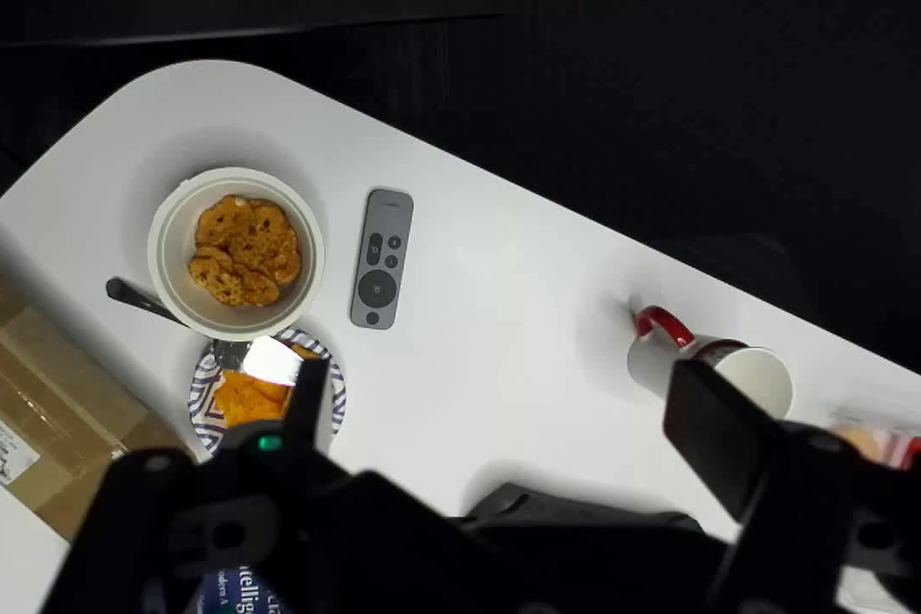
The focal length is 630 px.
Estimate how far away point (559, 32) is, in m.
1.384
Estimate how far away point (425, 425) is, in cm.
67.8
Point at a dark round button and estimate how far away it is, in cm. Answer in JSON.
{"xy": [375, 285], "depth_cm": 63.9}
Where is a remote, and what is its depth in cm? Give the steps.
Position in the image: (386, 225)
Endpoints: (370, 328), (392, 191)
Size in the image = sqrt((392 - 370)**2 + (328 - 191)**2) = 139 px
True size ~ 14.0 cm
Distance from the camera = focal length * true size / size in the image = 630 * 14.0 / 139 = 63.5 cm
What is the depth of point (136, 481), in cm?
10.2
